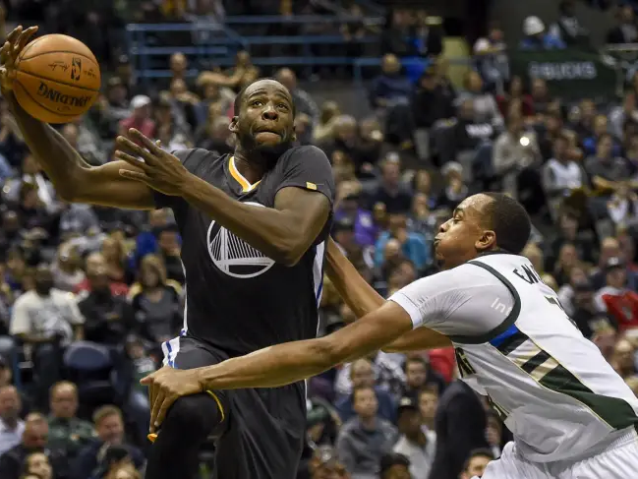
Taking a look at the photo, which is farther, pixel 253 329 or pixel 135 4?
pixel 135 4

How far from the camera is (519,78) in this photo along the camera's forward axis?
71.1 ft

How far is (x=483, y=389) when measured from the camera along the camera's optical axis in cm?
568

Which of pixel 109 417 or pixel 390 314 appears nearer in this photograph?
pixel 390 314

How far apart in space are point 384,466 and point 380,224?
6.26 meters

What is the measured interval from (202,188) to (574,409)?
5.92ft

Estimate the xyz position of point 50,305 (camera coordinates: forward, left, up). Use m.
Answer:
(12.54, 2.62, -0.64)

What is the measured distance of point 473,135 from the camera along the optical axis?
64.2ft

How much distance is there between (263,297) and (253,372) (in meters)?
0.59

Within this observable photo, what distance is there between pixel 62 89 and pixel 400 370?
719 cm

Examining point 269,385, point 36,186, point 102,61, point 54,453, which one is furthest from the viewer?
point 102,61

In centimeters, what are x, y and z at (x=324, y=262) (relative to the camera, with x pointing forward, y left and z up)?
(622, -3, -11)

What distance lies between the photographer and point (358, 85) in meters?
20.8

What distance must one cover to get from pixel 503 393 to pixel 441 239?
76 cm

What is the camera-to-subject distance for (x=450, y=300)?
532cm

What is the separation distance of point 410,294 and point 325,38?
15945 millimetres

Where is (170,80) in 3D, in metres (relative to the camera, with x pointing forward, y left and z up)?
(18.88, 2.18, 2.34)

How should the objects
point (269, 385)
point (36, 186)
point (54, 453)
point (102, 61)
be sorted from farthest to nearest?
point (102, 61), point (36, 186), point (54, 453), point (269, 385)

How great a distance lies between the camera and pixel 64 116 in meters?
5.91

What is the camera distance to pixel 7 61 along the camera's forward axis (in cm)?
577

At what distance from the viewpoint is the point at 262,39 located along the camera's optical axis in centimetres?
2025

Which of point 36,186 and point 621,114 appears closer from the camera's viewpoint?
point 36,186

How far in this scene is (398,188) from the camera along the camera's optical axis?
16.8 metres
